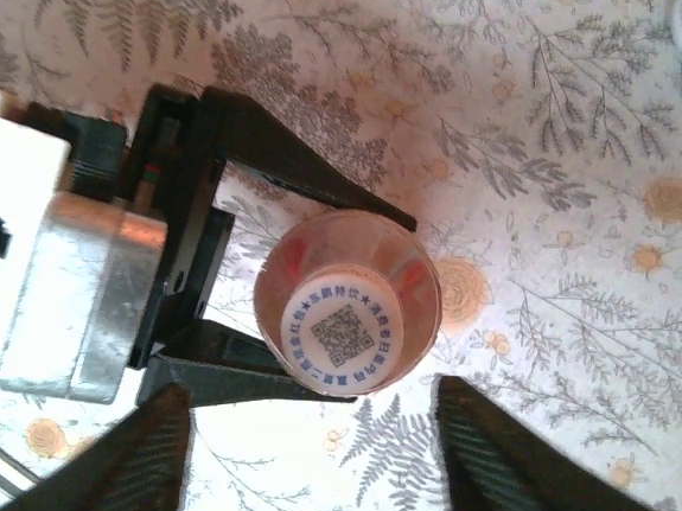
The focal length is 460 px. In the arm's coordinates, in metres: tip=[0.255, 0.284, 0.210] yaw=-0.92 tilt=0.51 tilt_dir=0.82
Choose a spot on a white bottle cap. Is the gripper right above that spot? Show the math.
White bottle cap: pixel (343, 317)
Where the gripper would land: (318, 385)
Offset right in the image: about 0.006 m
Offset up in the image: about 0.016 m
Image right, in the arm's axes = (cos(yaw), sin(yaw)) = (cos(-0.92), sin(-0.92)) = (0.606, -0.796)
Image up, in the arm's axes = (-sin(yaw), cos(yaw)) = (0.796, 0.606)
Move = offset right * image right + offset up * image up = 0.006 * (0.606, -0.796) + 0.016 * (0.796, 0.606) = (0.016, 0.005) m
New position = tip + move = (0.255, 0.284) + (0.016, 0.005) = (0.271, 0.289) m
Length of the move = sqrt(0.016^2 + 0.005^2) = 0.017 m
Lined up (within 0.02 m)? 0.017 < 0.02, so yes
